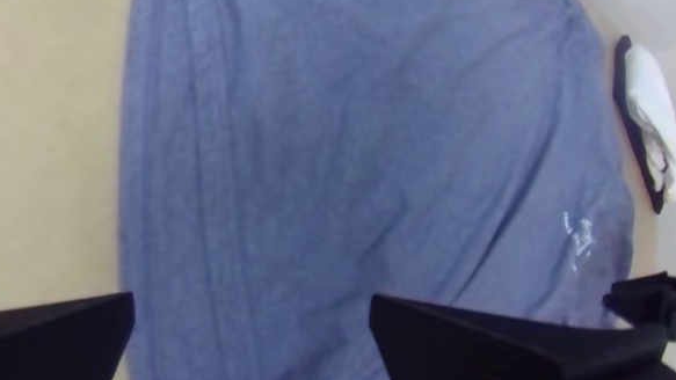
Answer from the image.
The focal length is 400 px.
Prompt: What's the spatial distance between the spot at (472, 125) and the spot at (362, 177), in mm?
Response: Around 126 millimeters

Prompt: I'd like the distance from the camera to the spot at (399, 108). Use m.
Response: Around 0.289 meters

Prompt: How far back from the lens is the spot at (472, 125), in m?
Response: Around 0.327 meters

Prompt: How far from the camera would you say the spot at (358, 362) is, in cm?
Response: Around 25.6 centimeters

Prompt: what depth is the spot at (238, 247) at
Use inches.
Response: Around 8.8 inches

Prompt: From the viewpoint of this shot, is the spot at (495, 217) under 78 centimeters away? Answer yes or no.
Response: Yes

